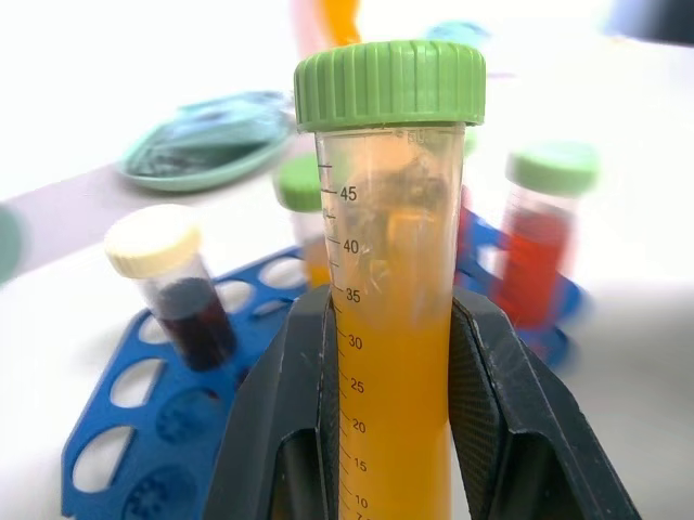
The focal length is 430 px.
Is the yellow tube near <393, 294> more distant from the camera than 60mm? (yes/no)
yes
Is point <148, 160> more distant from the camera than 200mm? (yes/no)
yes
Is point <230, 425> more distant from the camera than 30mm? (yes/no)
yes
